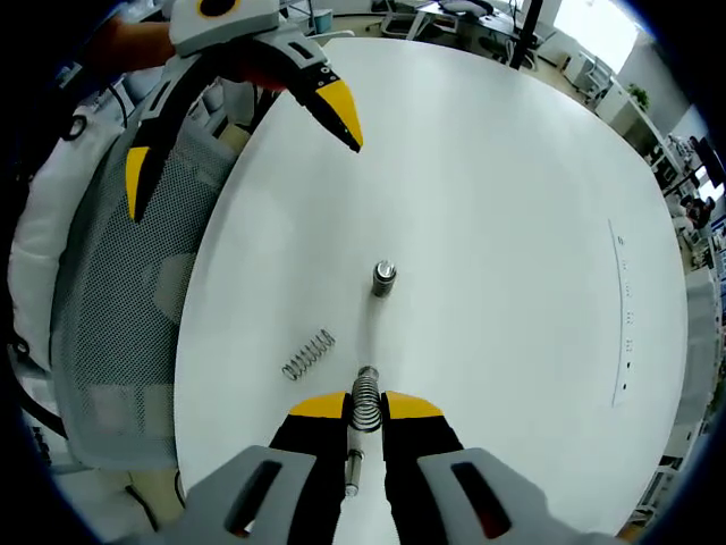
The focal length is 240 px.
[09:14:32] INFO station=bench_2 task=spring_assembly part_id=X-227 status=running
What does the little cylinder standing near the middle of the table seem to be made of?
It seems to be made of shiny, silvery metal.
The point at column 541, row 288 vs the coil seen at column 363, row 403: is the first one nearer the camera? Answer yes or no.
No
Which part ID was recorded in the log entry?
X-227
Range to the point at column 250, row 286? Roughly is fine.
212 millimeters
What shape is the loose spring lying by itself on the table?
A helical coil
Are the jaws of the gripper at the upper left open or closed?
Wide open
